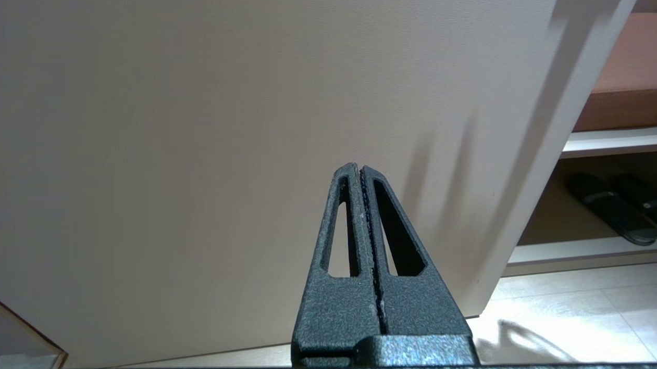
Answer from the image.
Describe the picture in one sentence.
A closed black gripper points toward a plain pale door-like panel, with a shelf holding dark footwear and a light floor on the right.
Tell me how far into the scene the spot at pixel 69,111 sits, measured from the camera. Round it.
About 39cm
Depth reading at the plain beige door at 202,127? Round it.
About 42cm
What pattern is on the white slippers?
The footwear is black, not white.
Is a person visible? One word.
No
Taking the spot at pixel 126,37 as the reference, how far behind it is the spot at pixel 581,158 in depth? Round it.
About 78cm
